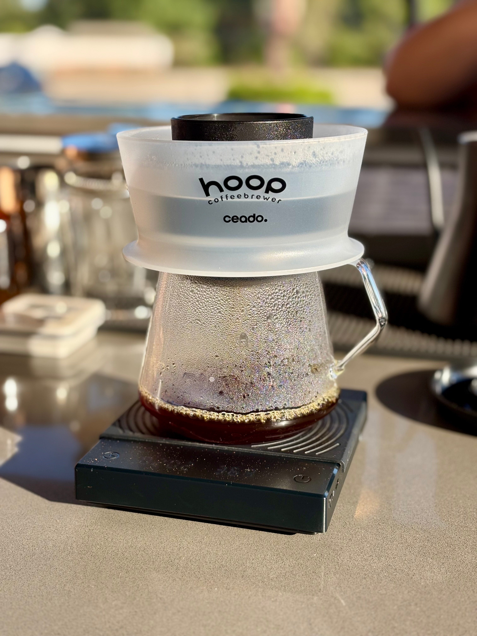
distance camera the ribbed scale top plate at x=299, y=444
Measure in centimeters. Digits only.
59.1

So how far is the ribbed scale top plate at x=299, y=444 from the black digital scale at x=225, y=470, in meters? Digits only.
0.047

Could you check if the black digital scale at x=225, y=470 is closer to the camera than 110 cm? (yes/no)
Yes.

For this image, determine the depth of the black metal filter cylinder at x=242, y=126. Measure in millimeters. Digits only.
533

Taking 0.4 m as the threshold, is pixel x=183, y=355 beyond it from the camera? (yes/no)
Yes.

